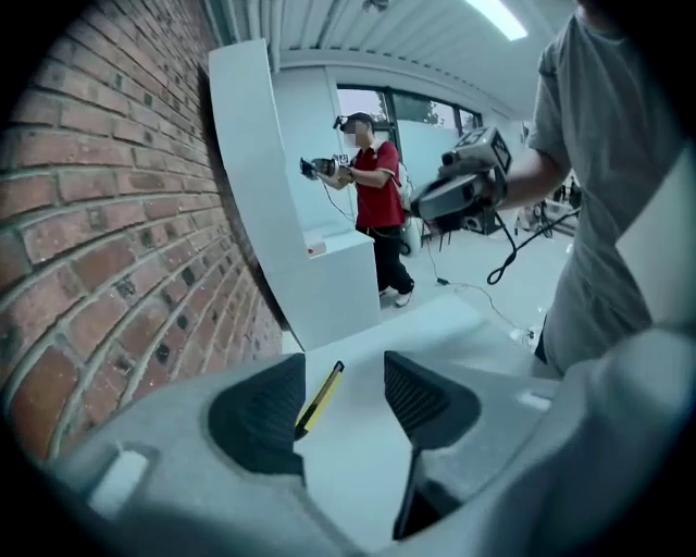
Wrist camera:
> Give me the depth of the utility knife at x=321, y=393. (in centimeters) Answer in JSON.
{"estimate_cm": 26.4}
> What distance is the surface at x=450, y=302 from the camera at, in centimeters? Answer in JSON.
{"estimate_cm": 40.7}
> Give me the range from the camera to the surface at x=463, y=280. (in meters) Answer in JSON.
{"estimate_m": 1.521}
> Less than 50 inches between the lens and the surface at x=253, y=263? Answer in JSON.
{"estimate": true}
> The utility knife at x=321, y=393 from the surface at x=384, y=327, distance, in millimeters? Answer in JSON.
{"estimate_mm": 203}
